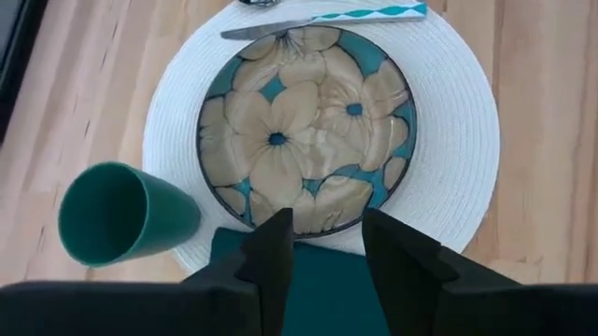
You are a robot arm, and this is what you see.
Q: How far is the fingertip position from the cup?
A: 9.8 inches
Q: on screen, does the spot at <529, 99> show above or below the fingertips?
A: above
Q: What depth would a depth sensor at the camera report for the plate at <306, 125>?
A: 12.0 inches
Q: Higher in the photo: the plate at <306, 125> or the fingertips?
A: the plate at <306, 125>
